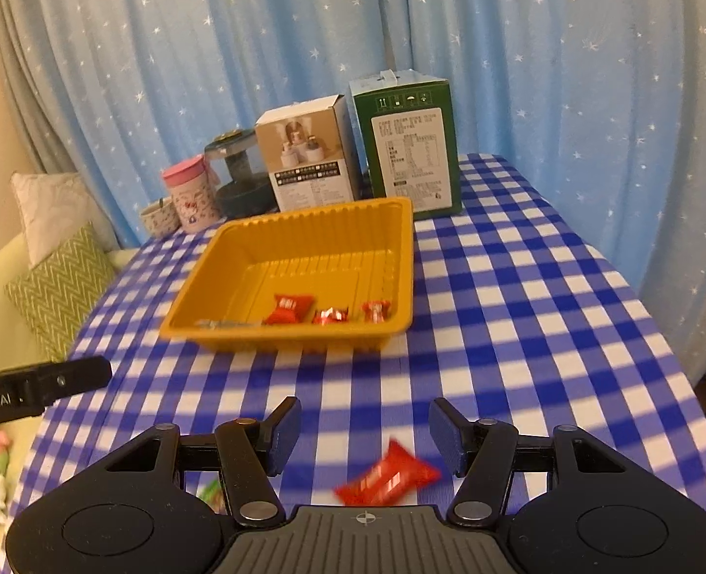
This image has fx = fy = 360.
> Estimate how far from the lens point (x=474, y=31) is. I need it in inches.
22.6
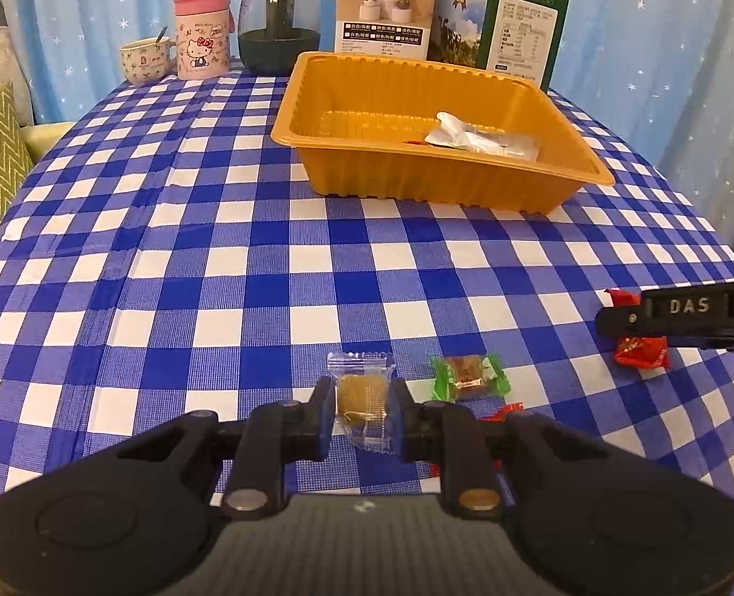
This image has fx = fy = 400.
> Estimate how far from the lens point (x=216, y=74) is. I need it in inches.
19.8
